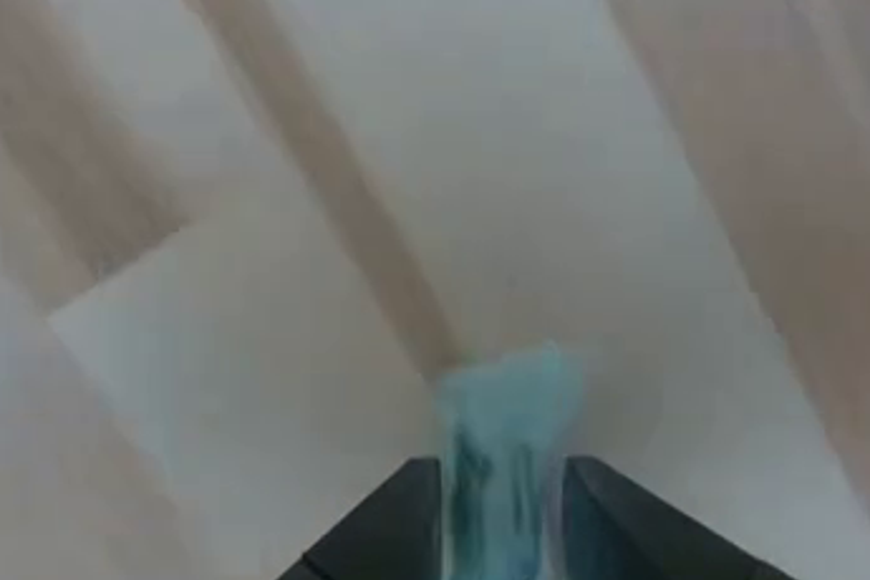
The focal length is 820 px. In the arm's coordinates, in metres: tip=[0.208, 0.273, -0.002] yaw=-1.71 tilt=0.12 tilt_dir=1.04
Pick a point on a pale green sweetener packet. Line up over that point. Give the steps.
Pale green sweetener packet: at (500, 551)
Where the gripper would land: (504, 461)
Gap right in the picture ≈ 0.000 m
Gap up in the picture ≈ -0.014 m
Picture right, in the arm's axes = (cos(yaw), sin(yaw)) = (cos(-1.71), sin(-1.71)) = (-0.139, -0.990)
Picture up, in the arm's axes = (-sin(yaw), cos(yaw)) = (0.990, -0.139)
Move = gap right × picture right + gap up × picture up = 0.000 × (-0.139, -0.990) + (-0.014) × (0.990, -0.139) = (-0.014, 0.002) m
Target = tip + move = (0.208, 0.273) + (-0.014, 0.002) = (0.194, 0.275) m
Length of the move = √((-0.014)² + 0.002²) = 0.014 m
Already lined up (within 0.02 m)? 0.014 < 0.02, so yes
